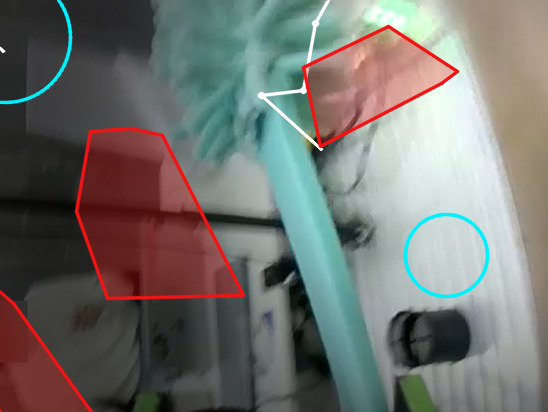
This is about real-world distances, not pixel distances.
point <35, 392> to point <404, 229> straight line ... 49.6 in
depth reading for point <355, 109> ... 35.7 in
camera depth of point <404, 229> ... 31.2 in
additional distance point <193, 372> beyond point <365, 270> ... 6.6 in
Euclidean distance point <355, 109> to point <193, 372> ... 25.4 in
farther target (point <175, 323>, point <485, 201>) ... point <175, 323>
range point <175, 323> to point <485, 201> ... 26.7 in
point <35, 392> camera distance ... 54.0 in
